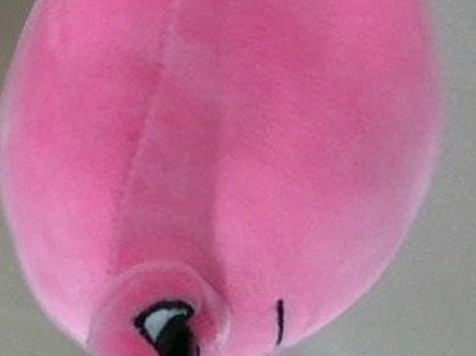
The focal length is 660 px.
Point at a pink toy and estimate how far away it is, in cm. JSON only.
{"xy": [219, 140], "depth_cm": 17.2}
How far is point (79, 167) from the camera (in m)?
0.170
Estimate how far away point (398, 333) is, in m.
0.670
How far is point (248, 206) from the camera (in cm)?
17.4
